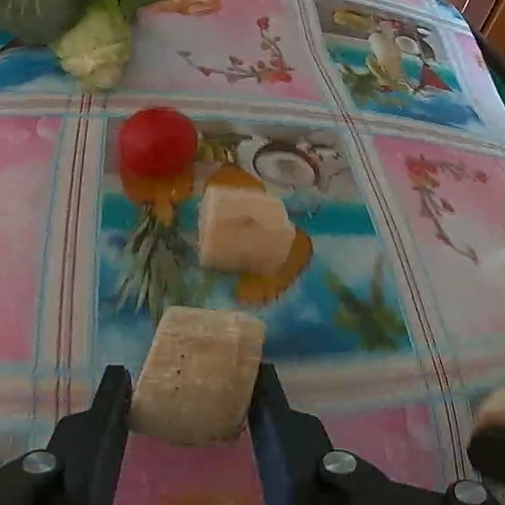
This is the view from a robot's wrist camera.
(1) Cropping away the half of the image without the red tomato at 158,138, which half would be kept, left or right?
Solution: left
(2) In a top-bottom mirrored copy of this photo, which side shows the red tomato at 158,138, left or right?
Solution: left
